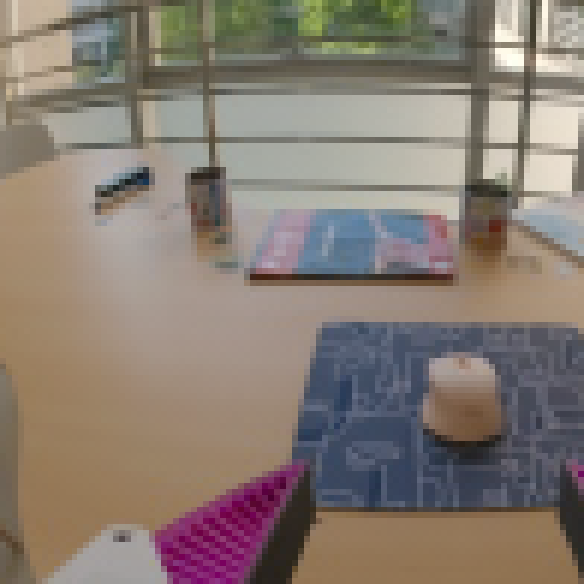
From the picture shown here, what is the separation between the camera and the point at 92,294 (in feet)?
2.432

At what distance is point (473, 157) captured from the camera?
6.599ft

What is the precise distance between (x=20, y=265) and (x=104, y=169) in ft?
1.534

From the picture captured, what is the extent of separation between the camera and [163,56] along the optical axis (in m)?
2.223

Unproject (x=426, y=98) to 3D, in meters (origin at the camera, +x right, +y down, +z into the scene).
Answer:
(0.516, -0.792, 1.972)

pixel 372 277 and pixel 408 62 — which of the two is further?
pixel 408 62

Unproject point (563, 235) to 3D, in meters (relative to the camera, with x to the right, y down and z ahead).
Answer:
(0.412, -0.088, 0.722)

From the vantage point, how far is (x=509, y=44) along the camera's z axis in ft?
5.542

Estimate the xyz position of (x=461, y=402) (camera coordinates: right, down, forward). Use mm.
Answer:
(146, 99, 436)

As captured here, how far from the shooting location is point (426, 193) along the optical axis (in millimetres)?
2156

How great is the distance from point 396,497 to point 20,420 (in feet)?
1.404

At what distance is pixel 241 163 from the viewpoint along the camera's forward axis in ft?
7.675

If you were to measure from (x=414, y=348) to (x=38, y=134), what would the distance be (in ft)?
5.567

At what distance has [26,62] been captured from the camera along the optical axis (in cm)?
243.6

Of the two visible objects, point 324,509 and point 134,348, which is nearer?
point 324,509

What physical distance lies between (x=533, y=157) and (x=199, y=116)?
149.0 centimetres

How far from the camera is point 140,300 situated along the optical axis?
71.1 centimetres

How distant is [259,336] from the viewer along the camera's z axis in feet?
2.021

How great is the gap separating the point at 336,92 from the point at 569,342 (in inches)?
69.19

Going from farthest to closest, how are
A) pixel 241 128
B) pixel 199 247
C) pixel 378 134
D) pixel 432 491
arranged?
pixel 241 128 > pixel 378 134 > pixel 199 247 > pixel 432 491

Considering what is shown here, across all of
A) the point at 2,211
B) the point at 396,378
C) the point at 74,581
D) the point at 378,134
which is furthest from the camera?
the point at 378,134

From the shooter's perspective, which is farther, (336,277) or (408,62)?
(408,62)

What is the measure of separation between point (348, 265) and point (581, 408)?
0.376m
